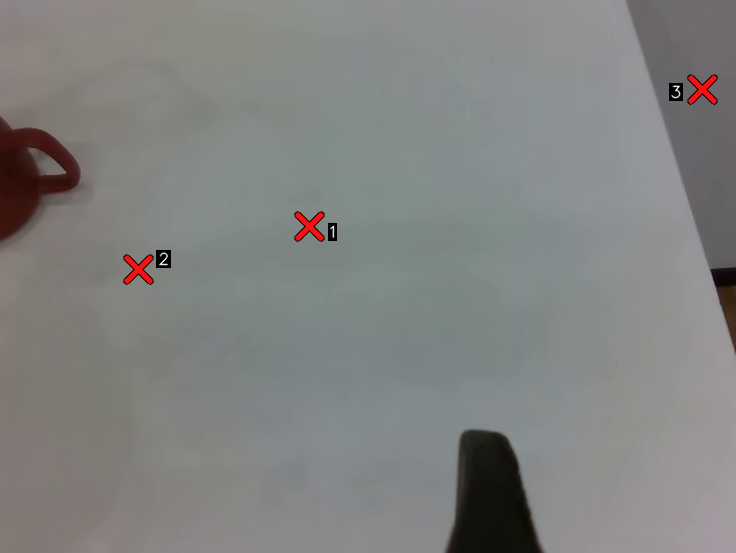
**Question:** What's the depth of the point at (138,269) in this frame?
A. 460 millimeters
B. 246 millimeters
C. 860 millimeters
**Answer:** A.

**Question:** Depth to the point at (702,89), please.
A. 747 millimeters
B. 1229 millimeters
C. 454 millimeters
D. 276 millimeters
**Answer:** A.

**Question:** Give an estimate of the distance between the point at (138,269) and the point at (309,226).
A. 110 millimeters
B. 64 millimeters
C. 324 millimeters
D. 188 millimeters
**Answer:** A.

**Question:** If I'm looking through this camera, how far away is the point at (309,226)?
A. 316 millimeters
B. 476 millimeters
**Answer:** B.

